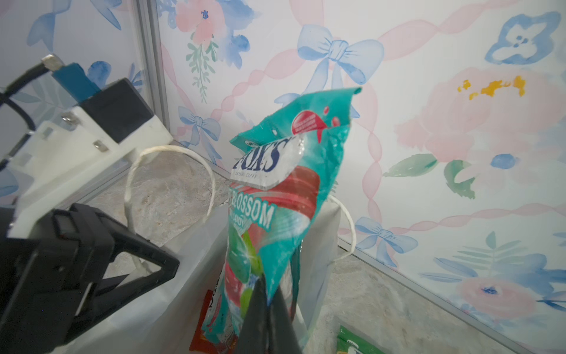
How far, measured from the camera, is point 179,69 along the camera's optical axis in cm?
49.8

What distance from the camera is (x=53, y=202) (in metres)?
0.103

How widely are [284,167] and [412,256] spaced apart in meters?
0.587

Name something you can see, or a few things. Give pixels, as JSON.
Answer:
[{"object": "white cord handle", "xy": [171, 148]}, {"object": "red packet", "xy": [199, 339]}]

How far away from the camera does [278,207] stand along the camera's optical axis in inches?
3.19

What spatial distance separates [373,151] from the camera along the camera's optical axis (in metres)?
0.405

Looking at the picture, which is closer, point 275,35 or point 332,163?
point 332,163

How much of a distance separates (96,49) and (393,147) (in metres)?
0.614

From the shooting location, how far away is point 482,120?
0.311m

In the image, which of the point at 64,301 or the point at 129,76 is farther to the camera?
the point at 129,76

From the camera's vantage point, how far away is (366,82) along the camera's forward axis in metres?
0.348

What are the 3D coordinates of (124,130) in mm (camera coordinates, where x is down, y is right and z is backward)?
(-28, -90, -124)

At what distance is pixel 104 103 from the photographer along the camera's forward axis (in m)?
0.117

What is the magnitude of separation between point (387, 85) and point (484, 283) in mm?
491

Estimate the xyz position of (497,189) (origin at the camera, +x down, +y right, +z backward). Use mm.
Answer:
(20, 408, -351)

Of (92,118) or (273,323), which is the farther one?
(92,118)

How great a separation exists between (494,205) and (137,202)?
2.408 feet

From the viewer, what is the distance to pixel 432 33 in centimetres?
28.5
